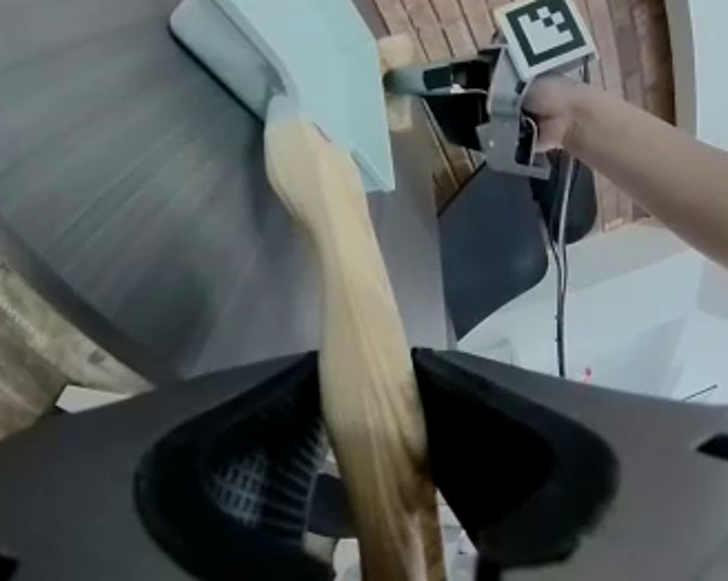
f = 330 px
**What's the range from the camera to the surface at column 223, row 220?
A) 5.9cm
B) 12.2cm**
B

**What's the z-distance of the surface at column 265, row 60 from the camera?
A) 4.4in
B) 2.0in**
A

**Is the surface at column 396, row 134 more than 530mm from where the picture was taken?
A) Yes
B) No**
B

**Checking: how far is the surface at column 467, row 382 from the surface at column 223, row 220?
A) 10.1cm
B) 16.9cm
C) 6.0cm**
A

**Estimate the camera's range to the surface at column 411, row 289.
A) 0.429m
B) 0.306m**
B

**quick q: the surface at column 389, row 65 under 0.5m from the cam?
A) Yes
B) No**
A

